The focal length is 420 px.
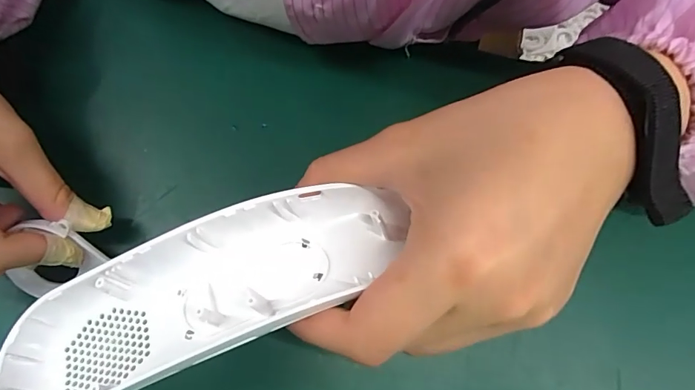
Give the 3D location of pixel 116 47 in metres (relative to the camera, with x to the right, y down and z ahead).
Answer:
(-0.156, -0.100, 0.277)

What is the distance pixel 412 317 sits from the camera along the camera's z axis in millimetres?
128

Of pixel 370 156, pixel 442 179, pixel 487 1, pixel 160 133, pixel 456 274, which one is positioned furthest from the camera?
pixel 160 133

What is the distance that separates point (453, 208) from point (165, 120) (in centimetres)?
21.9

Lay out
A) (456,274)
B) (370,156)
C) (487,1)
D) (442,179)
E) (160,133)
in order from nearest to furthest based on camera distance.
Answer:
(456,274) → (442,179) → (370,156) → (487,1) → (160,133)

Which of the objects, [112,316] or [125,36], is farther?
[125,36]

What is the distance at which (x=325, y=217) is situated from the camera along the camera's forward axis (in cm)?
17.2

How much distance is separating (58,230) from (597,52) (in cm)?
24.2

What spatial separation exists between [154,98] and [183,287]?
16.7 centimetres

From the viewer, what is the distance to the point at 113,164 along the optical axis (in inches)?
9.77

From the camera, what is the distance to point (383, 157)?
16.1 cm

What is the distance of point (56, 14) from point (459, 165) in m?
0.279

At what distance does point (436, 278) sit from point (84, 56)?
26.9 centimetres

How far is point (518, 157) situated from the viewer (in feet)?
0.451

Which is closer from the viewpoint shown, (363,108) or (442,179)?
(442,179)

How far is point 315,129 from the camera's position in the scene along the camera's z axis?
295 millimetres

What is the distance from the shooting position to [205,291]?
0.531 feet

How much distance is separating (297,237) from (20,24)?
0.756 feet

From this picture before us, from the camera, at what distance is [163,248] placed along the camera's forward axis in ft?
0.526

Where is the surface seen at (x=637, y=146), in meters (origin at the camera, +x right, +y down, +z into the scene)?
(0.097, -0.016, 0.156)

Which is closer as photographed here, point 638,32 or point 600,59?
point 600,59

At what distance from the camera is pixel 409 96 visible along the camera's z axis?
28.9 cm

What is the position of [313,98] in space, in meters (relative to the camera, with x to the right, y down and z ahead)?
(-0.025, -0.066, 0.295)
